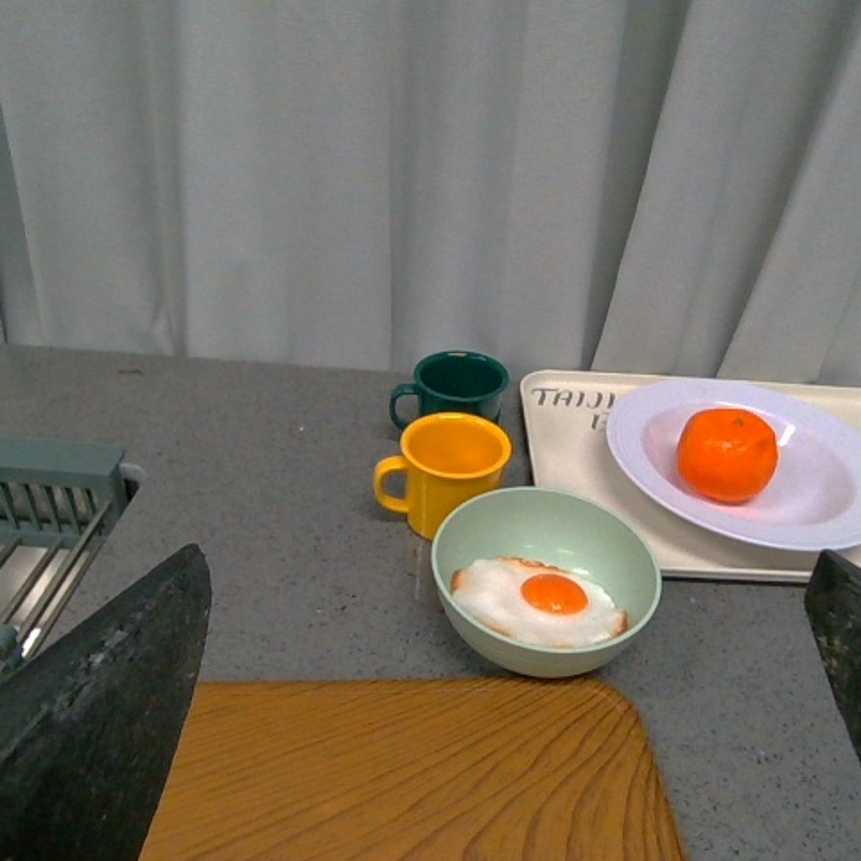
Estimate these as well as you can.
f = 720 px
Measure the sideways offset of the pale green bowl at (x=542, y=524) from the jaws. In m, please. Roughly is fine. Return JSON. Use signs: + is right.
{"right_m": 0.06}
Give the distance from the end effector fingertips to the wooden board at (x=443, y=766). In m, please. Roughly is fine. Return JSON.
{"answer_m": 0.30}
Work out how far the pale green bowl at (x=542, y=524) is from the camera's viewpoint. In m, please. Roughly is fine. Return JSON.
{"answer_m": 0.49}
